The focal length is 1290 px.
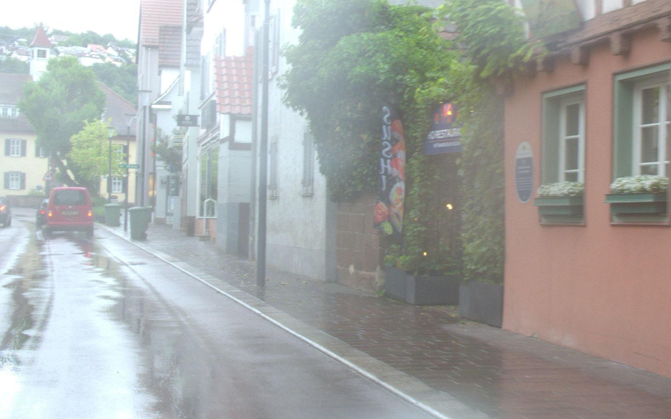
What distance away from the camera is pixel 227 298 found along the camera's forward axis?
730 inches

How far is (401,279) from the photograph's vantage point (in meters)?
17.6

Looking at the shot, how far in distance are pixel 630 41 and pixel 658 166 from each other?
44.6 inches

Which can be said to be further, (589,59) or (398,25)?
(398,25)

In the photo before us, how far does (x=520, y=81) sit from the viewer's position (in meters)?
13.7

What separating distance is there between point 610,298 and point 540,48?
8.90ft

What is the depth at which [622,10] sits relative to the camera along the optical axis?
435 inches

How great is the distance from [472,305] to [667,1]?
5.41 metres

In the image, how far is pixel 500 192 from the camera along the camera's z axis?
46.6ft

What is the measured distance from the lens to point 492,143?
47.0ft

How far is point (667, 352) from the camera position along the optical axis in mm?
10421

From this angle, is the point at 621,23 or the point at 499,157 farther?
the point at 499,157

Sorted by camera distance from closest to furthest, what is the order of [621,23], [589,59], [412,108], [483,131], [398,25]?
1. [621,23]
2. [589,59]
3. [483,131]
4. [412,108]
5. [398,25]

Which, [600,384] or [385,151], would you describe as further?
[385,151]

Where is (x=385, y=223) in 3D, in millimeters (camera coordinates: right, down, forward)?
(691, 199, 17851)

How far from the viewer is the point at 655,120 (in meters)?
11.2

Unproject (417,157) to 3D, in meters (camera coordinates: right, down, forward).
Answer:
(1.13, -0.72, 17.80)

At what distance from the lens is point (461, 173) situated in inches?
667

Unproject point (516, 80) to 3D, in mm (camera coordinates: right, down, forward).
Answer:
(1900, -1341, 13493)

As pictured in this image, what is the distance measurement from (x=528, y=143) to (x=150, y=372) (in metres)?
4.95

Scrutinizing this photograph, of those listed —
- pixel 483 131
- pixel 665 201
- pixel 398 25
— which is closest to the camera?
pixel 665 201

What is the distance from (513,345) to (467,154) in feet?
11.9

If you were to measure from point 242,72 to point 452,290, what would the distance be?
18758 millimetres
